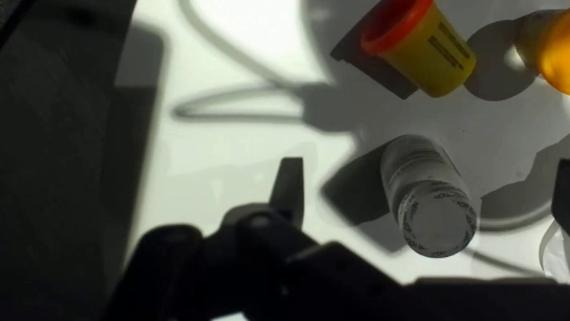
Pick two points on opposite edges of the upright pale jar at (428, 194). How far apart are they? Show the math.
Physical size ≈ 4.4 cm
Edges: (392, 215), (460, 176)
Size in pixels = √((460 - 392)² + (215 - 176)²) = 78 px
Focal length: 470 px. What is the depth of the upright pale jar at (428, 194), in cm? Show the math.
Distance = focal length · physical size / size in pixels = 470 · 4.4 / 78 = 26.5 cm
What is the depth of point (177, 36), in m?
0.299
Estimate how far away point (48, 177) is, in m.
0.330
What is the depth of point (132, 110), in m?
0.312
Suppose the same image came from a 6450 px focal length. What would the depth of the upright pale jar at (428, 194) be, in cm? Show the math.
Distance = focal length · physical size / size in pixels = 6450 · 4.4 / 78 = 363.8 cm
